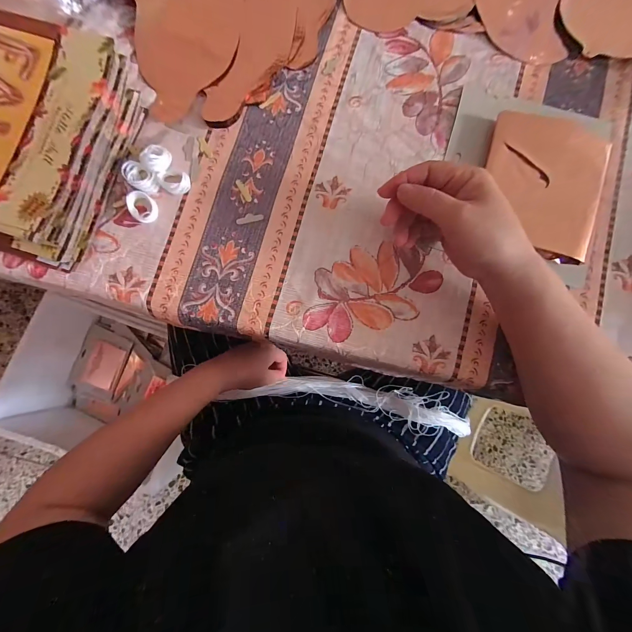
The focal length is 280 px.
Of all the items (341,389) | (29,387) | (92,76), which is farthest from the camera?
(29,387)

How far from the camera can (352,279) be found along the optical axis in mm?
286

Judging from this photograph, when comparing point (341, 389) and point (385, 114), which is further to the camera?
point (341, 389)

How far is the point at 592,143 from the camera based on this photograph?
0.951 feet

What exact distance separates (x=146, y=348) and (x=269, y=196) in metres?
0.746

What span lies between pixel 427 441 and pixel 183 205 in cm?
45.4

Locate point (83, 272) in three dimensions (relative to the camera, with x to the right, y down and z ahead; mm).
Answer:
(-236, -44, 283)

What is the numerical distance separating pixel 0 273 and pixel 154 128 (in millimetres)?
219

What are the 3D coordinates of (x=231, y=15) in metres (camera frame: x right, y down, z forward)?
(-0.096, -0.344, 0.319)

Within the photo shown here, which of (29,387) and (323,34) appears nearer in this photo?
(323,34)

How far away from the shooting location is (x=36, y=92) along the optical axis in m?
0.262

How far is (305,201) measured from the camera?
0.297m

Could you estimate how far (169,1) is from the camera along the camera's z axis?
1.040ft

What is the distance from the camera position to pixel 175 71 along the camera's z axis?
12.18 inches

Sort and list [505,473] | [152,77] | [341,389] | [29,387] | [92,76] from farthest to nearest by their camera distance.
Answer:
[505,473]
[29,387]
[341,389]
[152,77]
[92,76]

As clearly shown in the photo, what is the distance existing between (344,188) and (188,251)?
177mm

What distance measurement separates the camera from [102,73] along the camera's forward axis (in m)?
0.266

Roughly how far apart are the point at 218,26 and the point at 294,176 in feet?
0.654

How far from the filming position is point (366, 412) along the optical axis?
429mm

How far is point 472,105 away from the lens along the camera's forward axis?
1.000 feet

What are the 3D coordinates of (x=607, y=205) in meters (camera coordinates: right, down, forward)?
(0.303, -0.115, 0.289)

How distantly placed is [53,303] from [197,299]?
0.735 metres

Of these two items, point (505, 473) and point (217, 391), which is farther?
point (505, 473)
